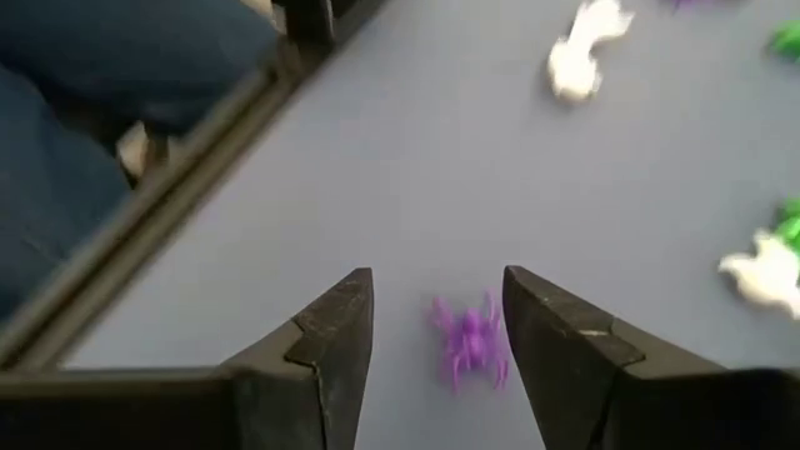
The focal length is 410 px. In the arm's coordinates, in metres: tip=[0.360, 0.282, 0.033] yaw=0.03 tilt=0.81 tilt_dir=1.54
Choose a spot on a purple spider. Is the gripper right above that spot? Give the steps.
Purple spider: pixel (466, 340)
Going straight down, the gripper lands at: (422, 318)
Gap right in the image ~ 0.015 m
Gap up in the image ~ -0.007 m
Image right, in the arm's axes = (cos(yaw), sin(yaw)) = (cos(0.03), sin(0.03)) = (1.000, 0.030)
Image up, in the arm's axes = (-sin(yaw), cos(yaw)) = (-0.030, 1.000)
Move = gap right * image right + gap up * image up = 0.015 * (1.000, 0.030) + (-0.007) * (-0.030, 1.000) = (0.015, -0.007) m
Goal = tip + move = (0.360, 0.282) + (0.015, -0.007) = (0.375, 0.275) m
Length of the move = sqrt(0.015**2 + (-0.007)**2) = 0.017 m
Lined up (within 0.02 m)? 0.017 < 0.02, so yes
